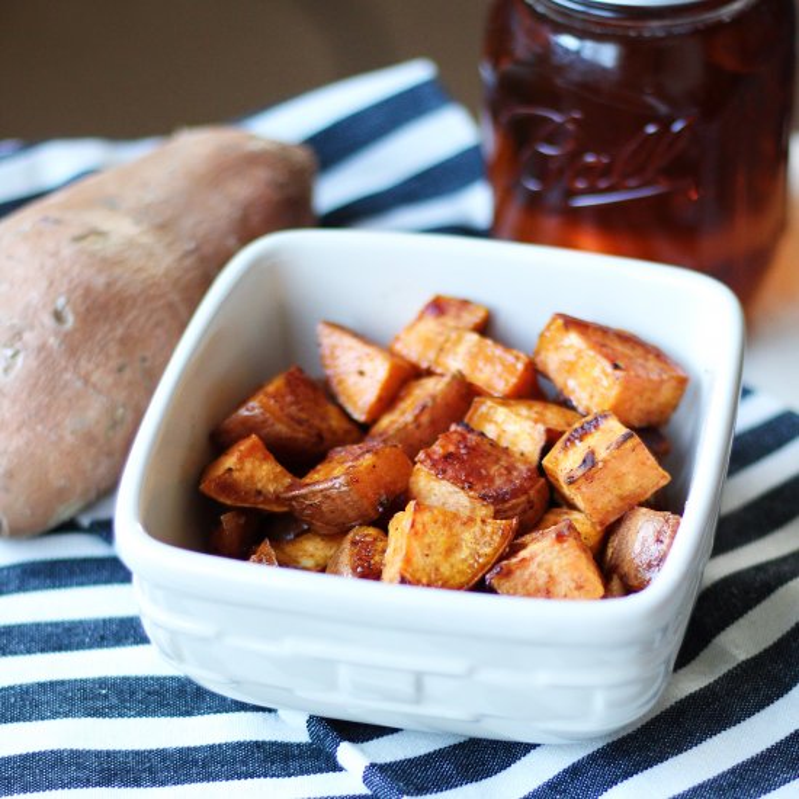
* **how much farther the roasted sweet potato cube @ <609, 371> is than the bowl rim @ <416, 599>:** 2.5 in
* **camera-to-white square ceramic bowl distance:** 16.2 in
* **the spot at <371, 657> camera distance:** 16.7 in
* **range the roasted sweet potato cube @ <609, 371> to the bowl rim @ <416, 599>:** 3.6 in
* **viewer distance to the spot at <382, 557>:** 17.6 in
